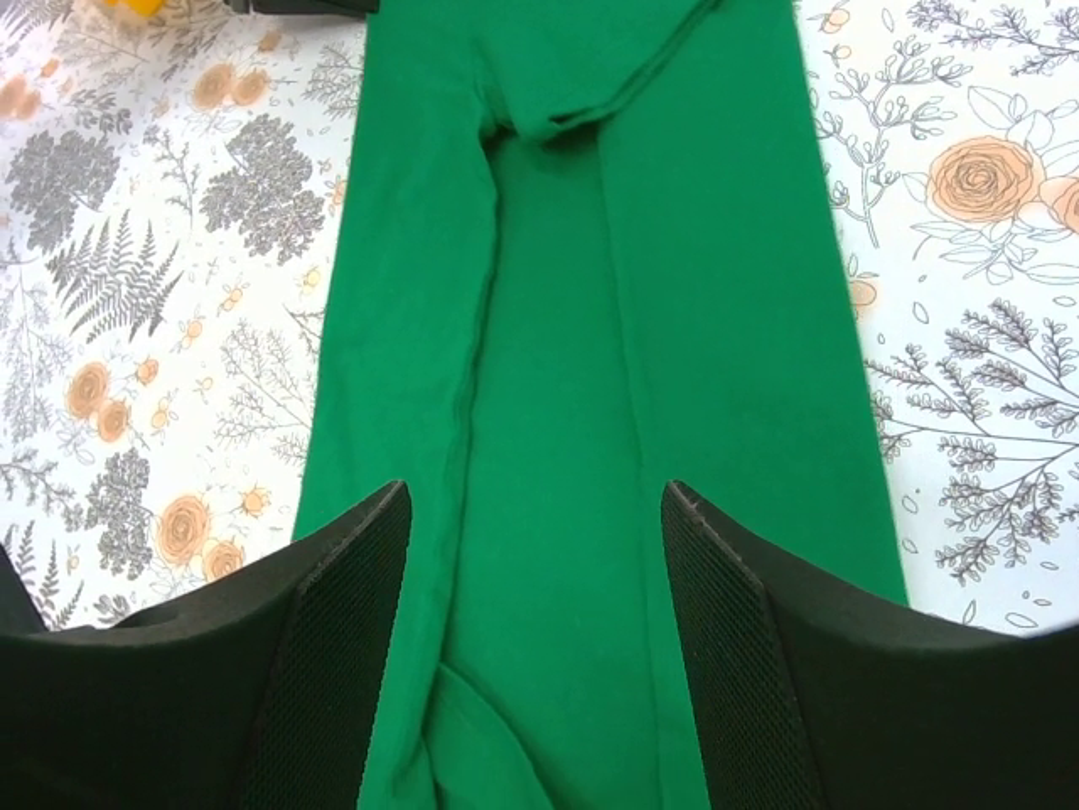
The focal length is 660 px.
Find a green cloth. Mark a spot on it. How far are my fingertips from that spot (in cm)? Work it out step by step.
Where the fingertips would meet: at (533, 497), depth ≈ 14.9 cm
Green cloth: at (585, 313), depth ≈ 31.1 cm
Forward = object depth - fingertip depth = 31.1 - 14.9 = 16.2 cm
Right of the fingertips ≈ 2.3 cm
Down from the fingertips ≈ -6.6 cm
Distance = √(forward² + right² + down²) = √(16.2² + 2.3² + (-6.6)²) = 17.6 cm
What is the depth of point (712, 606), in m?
0.106
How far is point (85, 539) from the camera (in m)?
0.409
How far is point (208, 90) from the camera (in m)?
0.485
